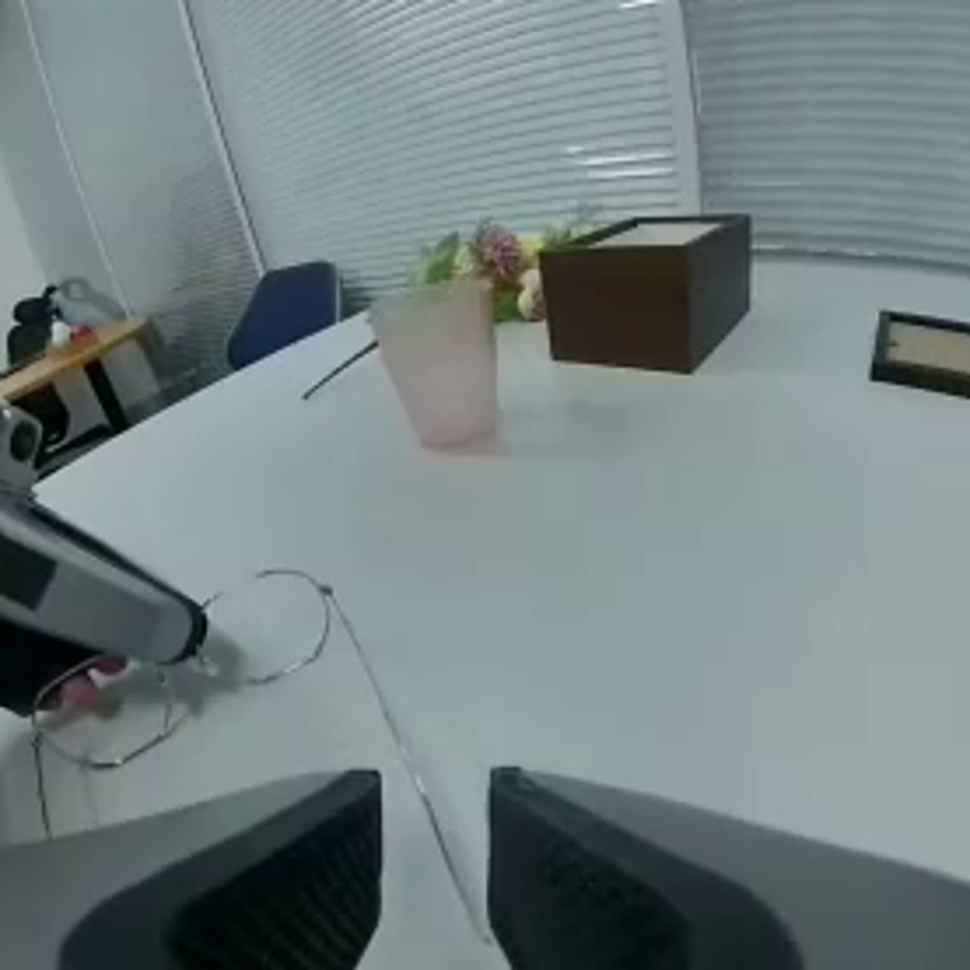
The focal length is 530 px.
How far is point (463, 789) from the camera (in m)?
0.159
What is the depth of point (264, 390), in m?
0.583
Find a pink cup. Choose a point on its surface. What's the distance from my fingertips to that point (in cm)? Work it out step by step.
Where the fingertips would meet: at (399, 764), depth: about 10.7 cm
Pink cup: at (442, 369), depth: about 31.2 cm
Forward = object depth - fingertip depth = 31.2 - 10.7 = 20.5 cm
Right of the fingertips: about 1.3 cm
Down from the fingertips: about -14.0 cm
Total distance = sqrt(forward^2 + right^2 + down^2) = sqrt(20.5^2 + 1.3^2 + (-14.0)^2) = 24.9 cm
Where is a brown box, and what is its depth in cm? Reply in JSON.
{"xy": [646, 288], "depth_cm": 35.9}
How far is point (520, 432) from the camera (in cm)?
35.3
